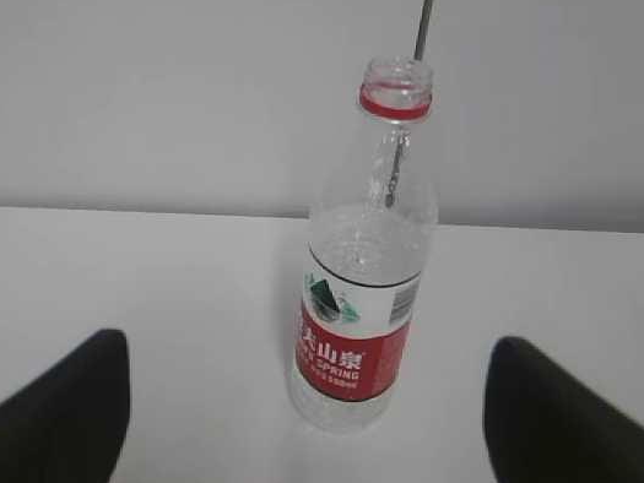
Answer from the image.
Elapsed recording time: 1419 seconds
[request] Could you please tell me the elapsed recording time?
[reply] 1419 seconds
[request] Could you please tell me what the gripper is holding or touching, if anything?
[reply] The gripper does not appear to be holding anything, as its dark fingers are apart with clear space between them.
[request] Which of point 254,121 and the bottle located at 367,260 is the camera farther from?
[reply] Point 254,121.
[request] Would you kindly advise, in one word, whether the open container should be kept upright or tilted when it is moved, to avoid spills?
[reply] Upright
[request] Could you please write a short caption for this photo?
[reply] A clear plastic bottle with a red and white label stands on a plain white surface.
